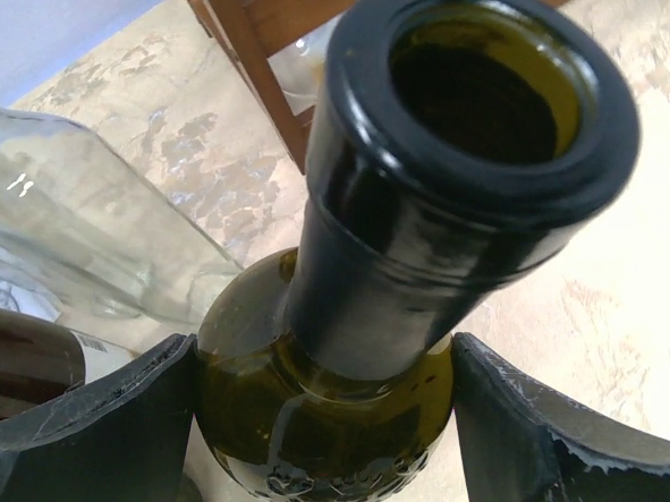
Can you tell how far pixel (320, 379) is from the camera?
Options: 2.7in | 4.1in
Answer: 4.1in
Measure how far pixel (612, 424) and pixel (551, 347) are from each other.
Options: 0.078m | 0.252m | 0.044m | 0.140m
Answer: 0.252m
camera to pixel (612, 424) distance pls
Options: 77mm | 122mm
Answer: 77mm
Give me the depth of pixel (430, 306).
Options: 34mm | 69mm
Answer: 69mm
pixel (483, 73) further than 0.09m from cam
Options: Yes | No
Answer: No
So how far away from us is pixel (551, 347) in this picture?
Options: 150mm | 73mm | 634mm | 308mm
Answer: 308mm
